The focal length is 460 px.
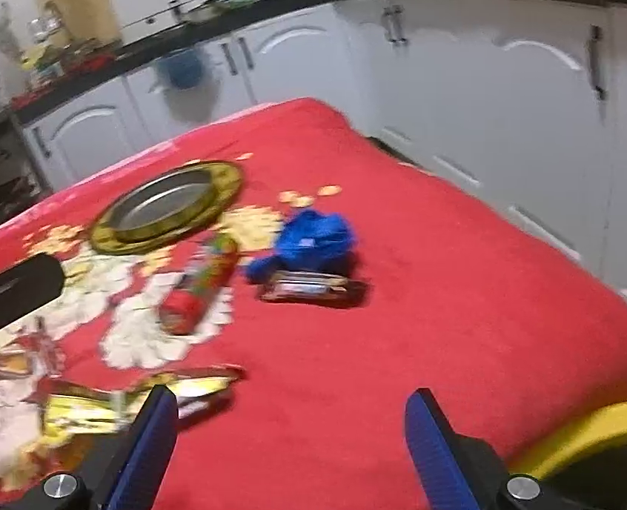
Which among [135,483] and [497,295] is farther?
[497,295]

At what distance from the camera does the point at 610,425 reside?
22.8cm

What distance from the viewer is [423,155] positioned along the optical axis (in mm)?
1462

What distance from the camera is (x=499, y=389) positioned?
0.734ft

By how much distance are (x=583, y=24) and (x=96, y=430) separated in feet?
2.73

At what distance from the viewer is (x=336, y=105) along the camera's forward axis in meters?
1.72

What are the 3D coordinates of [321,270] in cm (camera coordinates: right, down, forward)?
(0.6, 1.1, 32.8)

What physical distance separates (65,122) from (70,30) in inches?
24.11

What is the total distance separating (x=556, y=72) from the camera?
70.6 centimetres

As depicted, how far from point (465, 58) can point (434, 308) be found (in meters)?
0.91

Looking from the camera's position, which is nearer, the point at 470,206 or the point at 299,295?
the point at 299,295

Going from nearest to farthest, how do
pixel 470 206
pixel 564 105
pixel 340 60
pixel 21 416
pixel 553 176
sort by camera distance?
pixel 21 416, pixel 470 206, pixel 564 105, pixel 553 176, pixel 340 60

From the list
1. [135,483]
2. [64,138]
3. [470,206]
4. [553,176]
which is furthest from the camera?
[64,138]

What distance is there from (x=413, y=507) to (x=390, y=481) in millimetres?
18

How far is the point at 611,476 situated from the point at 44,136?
1.81 metres

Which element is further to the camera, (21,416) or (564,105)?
(564,105)

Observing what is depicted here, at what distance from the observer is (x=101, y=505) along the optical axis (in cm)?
6.7

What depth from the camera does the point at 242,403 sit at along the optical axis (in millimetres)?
258

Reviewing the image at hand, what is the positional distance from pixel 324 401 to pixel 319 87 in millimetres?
1593

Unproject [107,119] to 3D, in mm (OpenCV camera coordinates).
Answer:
(-747, -506, 1496)

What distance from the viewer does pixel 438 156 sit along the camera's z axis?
136.9 centimetres

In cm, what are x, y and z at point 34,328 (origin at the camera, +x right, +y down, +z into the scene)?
(-26.5, 6.7, 37.1)

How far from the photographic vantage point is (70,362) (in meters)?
0.33
